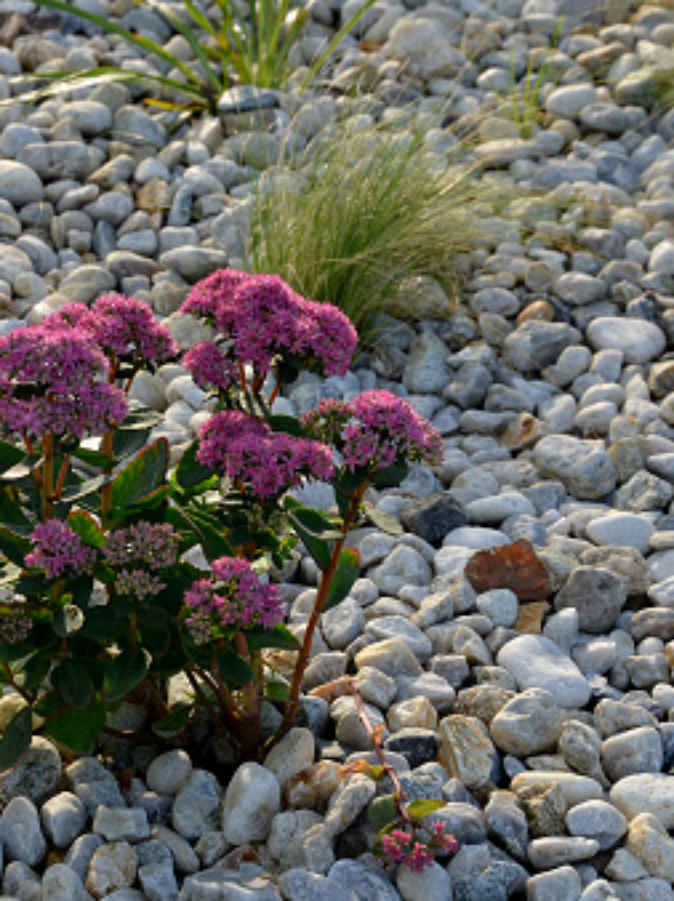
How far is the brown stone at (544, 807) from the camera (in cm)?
209.2
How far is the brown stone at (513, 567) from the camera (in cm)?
260.7
